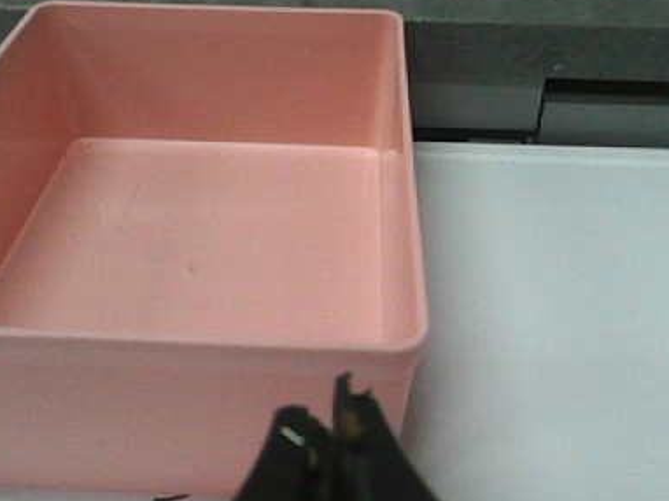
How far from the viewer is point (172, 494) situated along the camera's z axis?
376 mm

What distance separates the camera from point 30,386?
1.071ft

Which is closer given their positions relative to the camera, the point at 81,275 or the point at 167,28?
the point at 81,275

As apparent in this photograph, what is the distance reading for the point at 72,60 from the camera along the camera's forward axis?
0.576 m

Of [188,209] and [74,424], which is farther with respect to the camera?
[188,209]

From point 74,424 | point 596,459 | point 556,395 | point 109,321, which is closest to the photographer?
point 74,424

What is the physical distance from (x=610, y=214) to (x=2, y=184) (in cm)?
37.5

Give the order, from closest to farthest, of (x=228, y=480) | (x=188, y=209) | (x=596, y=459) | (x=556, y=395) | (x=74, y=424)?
(x=74, y=424) → (x=228, y=480) → (x=596, y=459) → (x=556, y=395) → (x=188, y=209)

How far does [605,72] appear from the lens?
0.587m

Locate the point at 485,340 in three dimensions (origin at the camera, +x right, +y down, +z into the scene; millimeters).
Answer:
(81, 48, 463)

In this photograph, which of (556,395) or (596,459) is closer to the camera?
(596,459)

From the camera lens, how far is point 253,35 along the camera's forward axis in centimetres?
56.3

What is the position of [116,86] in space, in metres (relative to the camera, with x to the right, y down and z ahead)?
(-0.150, -0.112, 0.587)

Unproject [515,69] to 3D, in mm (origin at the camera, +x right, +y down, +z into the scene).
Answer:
(123, -123, 589)

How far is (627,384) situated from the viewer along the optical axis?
0.441 meters

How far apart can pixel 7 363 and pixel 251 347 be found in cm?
9.2

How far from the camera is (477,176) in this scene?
59.2 cm

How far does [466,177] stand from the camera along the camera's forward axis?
0.589 m

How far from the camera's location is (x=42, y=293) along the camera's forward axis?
478mm

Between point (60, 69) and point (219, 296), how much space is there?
0.703 feet

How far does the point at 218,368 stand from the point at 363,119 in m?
0.319

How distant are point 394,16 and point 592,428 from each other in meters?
0.285

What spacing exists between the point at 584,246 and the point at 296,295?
182mm
